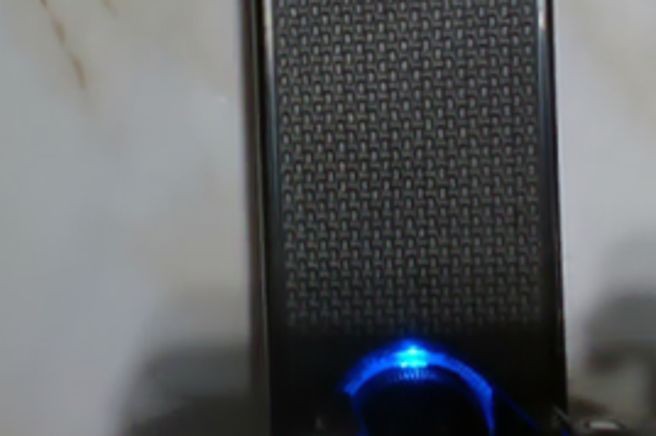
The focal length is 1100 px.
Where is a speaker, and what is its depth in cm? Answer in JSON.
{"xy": [402, 113], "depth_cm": 22.3}
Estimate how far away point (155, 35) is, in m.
0.281
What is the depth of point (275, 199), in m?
0.224
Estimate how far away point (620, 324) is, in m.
0.273
